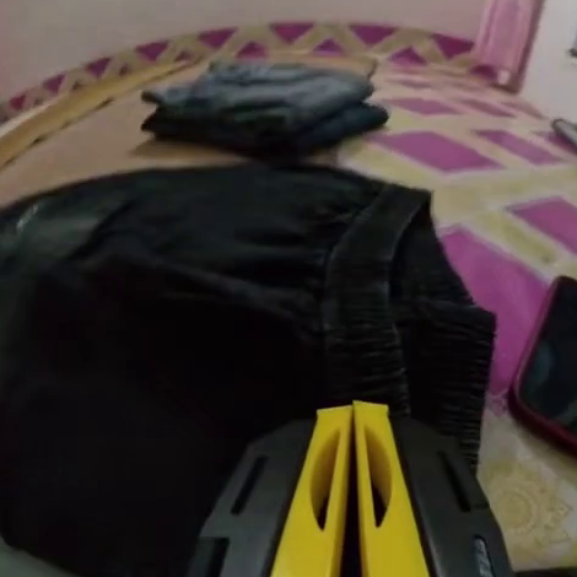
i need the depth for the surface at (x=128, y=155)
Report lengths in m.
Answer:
Roughly 0.652 m from the viewpoint.
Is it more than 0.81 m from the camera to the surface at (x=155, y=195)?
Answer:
No
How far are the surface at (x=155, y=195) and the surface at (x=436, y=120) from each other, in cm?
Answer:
Roughly 62.9 cm.
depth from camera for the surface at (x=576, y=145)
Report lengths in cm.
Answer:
Depth: 72.5 cm.
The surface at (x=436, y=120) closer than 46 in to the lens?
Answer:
Yes
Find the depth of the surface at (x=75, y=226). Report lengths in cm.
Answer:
The surface at (x=75, y=226) sits about 43.5 cm away.
